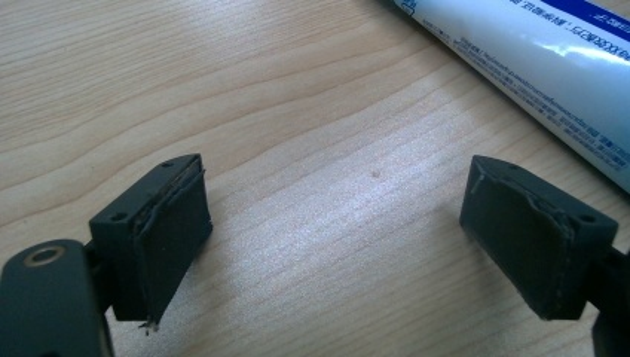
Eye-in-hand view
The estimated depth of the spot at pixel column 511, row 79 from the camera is 0.114 metres.
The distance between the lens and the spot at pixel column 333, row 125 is 0.120 metres.
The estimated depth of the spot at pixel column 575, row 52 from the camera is 0.099 metres.
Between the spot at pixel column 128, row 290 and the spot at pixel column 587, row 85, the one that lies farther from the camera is the spot at pixel column 587, row 85.
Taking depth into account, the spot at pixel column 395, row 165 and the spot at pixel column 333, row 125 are 0.027 metres apart.
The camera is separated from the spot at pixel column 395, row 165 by 0.114 metres.
